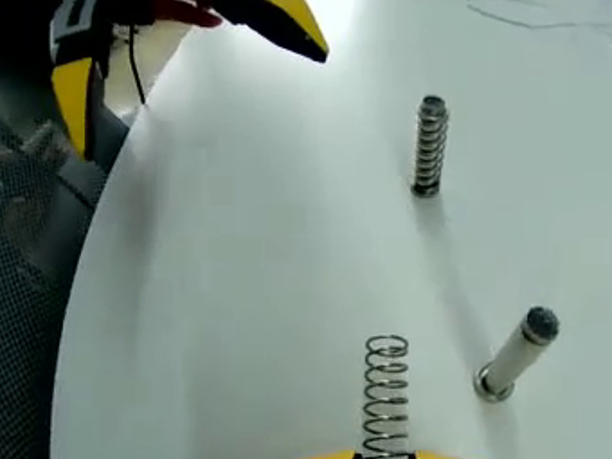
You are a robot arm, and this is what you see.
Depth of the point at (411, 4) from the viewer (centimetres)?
Estimated at 44.6 cm.
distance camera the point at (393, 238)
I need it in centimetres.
19.0 cm.
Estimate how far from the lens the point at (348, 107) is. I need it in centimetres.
Somewhere near 27.7 cm.
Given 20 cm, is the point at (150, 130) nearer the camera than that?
no
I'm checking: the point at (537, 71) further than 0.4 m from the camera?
no
